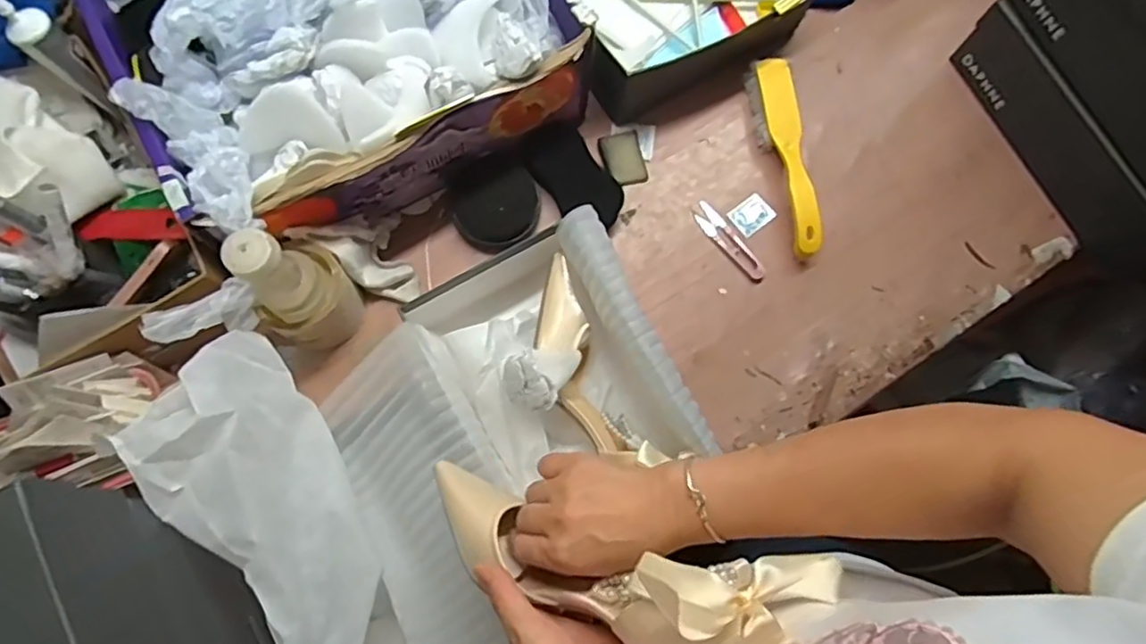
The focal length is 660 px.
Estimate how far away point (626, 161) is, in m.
0.734
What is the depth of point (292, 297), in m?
0.564
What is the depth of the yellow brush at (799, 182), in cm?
72.8
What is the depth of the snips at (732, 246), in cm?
72.1
